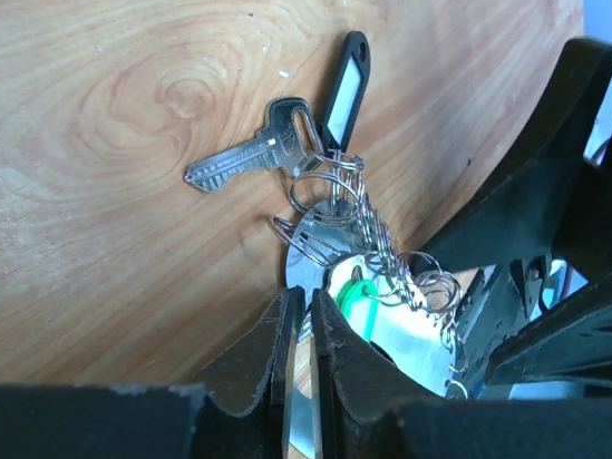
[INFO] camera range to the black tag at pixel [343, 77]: 0.168m
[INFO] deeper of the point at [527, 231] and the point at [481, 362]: the point at [481, 362]
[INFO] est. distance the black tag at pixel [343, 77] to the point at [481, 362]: 0.216m
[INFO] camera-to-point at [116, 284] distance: 0.108m
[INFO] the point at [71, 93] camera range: 0.098m
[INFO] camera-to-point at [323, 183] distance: 0.168m
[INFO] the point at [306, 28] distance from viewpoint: 0.156m
